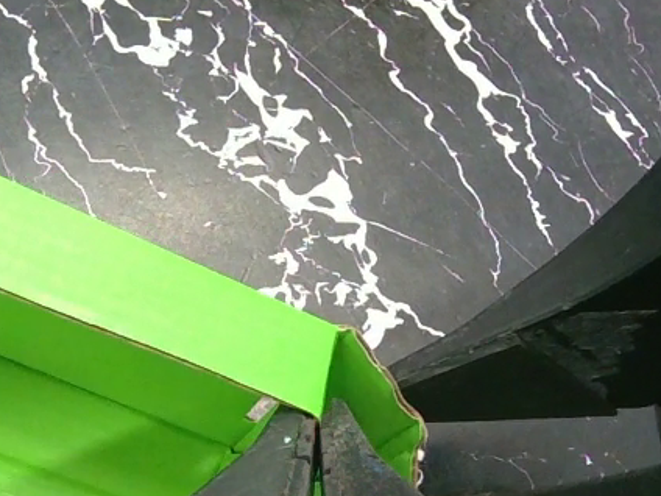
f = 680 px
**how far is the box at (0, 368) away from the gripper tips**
0.092 metres

